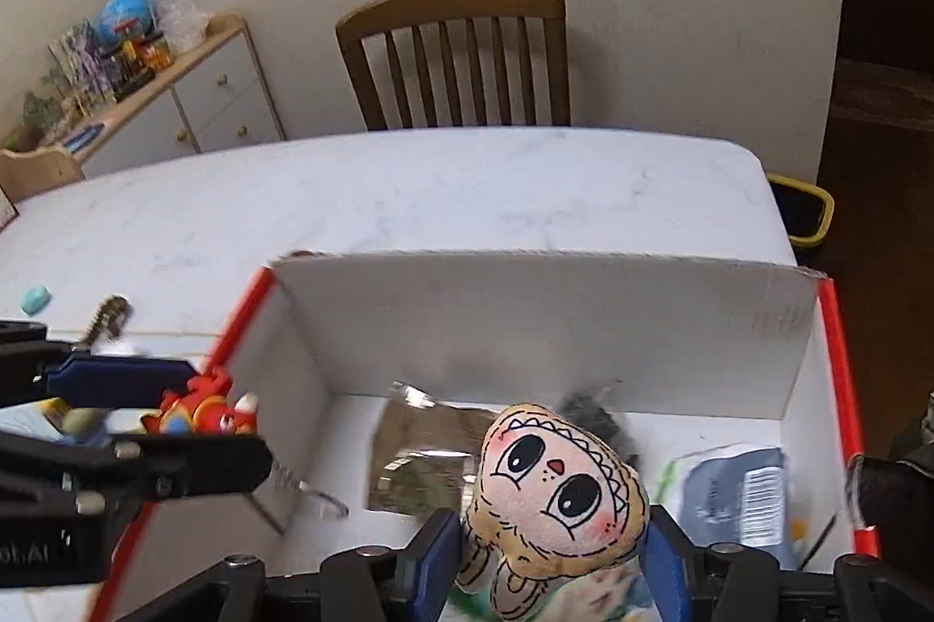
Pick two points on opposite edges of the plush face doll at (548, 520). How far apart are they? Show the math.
Real span ≈ 4.0 cm
Edges: (472, 501), (637, 543)
Apparent span = √((637 − 472)² + (543 − 501)²) = 170 px
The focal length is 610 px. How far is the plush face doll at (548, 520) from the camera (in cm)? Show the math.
Depth = focal length × real span ÷ apparent span = 610 × 4.0 ÷ 170 = 14.4 cm
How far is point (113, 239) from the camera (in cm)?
55.9
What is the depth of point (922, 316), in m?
1.324
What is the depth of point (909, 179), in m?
1.716
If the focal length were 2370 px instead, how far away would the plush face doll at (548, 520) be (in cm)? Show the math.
Depth = focal length × real span ÷ apparent span = 2370 × 4.0 ÷ 170 = 55.8 cm
